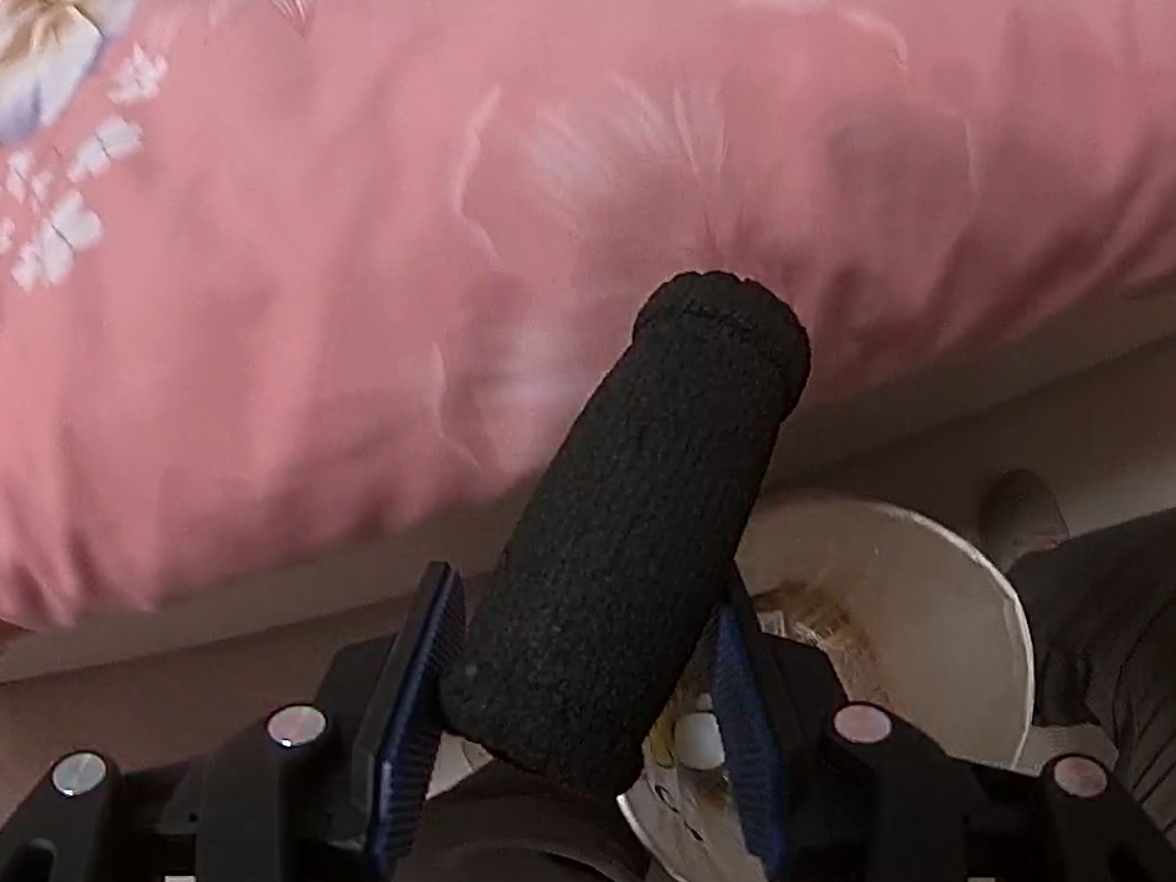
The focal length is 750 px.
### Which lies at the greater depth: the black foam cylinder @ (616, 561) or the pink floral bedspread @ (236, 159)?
The pink floral bedspread.

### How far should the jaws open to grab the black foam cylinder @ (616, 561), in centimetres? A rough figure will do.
3 cm.

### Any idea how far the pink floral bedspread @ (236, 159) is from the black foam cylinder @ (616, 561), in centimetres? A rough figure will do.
17 cm.

